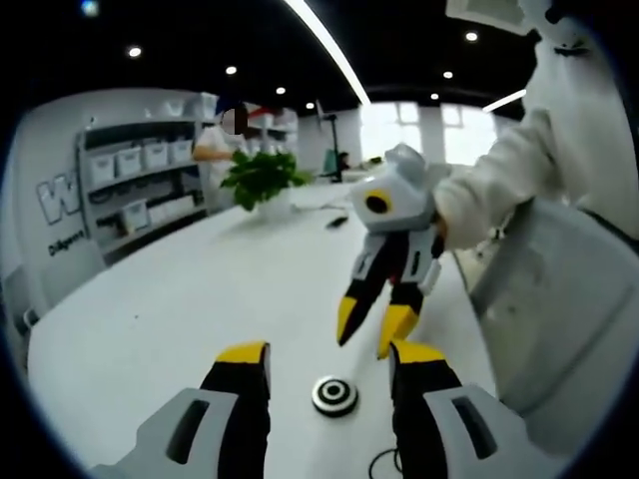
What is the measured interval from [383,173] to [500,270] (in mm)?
249

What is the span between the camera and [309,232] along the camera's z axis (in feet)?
2.19

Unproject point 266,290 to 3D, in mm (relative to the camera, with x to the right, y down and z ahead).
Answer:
(-110, 85, 375)

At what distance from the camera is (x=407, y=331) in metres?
0.16

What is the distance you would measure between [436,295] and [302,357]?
22.8cm

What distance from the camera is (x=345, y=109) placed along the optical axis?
14.810ft

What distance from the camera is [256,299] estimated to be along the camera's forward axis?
0.35m

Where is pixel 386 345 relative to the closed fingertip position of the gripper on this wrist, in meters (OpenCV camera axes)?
(0.047, 0.024, 0.040)

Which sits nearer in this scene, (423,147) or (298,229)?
(298,229)

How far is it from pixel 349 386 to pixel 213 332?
21.9cm

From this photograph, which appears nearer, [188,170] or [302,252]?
[302,252]

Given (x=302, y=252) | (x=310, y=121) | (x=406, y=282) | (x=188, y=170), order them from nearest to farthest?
1. (x=406, y=282)
2. (x=302, y=252)
3. (x=188, y=170)
4. (x=310, y=121)

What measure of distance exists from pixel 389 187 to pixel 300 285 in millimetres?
260

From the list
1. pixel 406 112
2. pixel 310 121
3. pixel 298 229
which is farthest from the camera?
pixel 310 121

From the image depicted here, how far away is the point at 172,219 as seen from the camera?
1893 millimetres

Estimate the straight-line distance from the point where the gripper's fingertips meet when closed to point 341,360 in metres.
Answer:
0.13

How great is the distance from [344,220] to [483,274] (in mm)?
520

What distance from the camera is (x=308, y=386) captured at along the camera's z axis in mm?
189

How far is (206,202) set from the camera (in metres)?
2.14

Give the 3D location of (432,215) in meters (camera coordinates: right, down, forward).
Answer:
(0.110, -0.031, 0.198)

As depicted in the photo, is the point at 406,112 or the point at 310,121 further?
the point at 310,121

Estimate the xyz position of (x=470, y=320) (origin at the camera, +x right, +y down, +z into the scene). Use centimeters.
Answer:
(20.7, 10.8, 23.7)

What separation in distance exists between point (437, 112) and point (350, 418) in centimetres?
564.8

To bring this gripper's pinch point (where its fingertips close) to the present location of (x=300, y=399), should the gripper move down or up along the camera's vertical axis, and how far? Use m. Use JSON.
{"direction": "down", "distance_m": 0.098}

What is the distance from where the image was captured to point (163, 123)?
57.15 inches

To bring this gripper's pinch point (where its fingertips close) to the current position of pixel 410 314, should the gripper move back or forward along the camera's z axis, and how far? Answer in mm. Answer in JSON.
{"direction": "forward", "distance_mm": 45}

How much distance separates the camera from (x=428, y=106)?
3.86 meters
